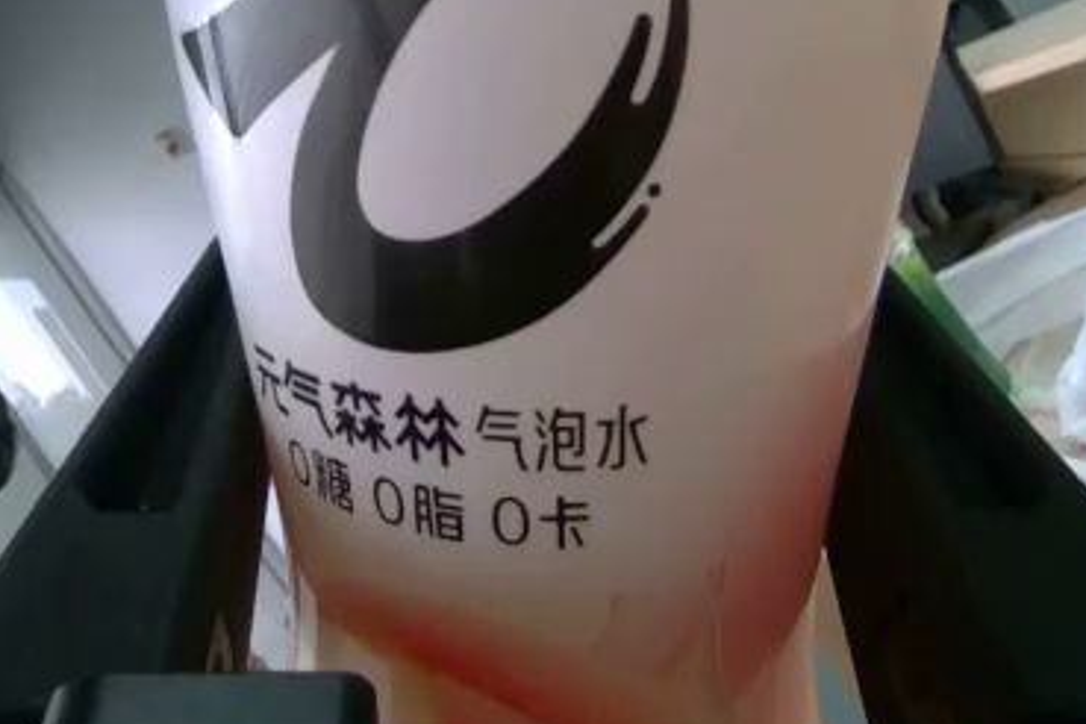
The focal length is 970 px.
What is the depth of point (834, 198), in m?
0.069
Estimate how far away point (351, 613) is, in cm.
9.2
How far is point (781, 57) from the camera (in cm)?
6.2
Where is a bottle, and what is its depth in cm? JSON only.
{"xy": [534, 136], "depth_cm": 6.4}
